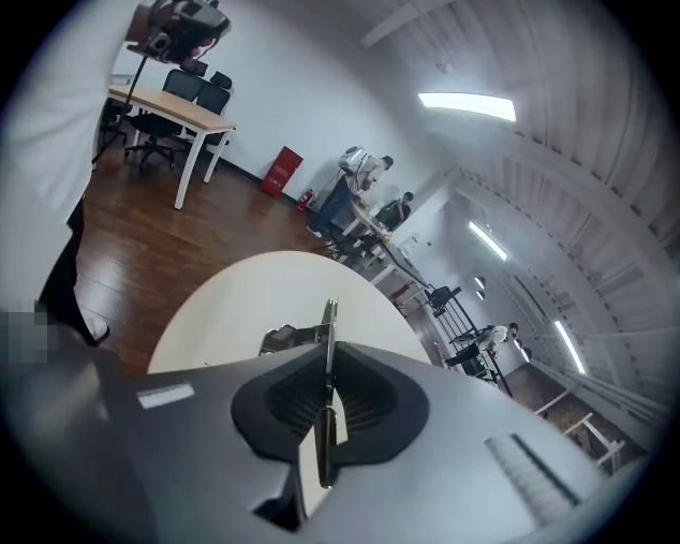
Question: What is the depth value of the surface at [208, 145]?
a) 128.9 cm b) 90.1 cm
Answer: a

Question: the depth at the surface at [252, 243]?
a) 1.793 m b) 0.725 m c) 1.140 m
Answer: c

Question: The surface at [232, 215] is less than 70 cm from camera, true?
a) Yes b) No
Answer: b

